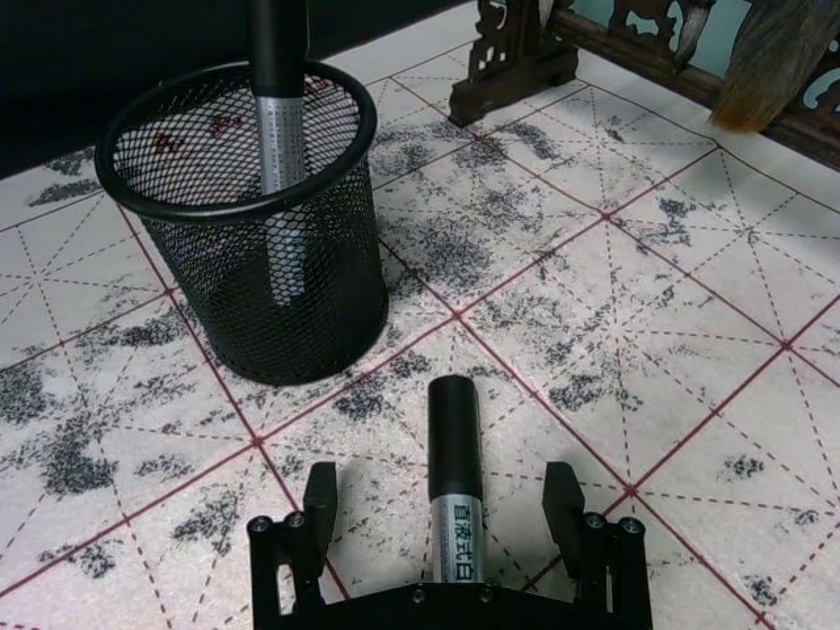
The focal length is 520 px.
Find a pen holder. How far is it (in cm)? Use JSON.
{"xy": [251, 295], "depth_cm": 17.3}
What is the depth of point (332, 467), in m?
0.157
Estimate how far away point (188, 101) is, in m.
0.195
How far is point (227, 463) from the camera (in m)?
0.196
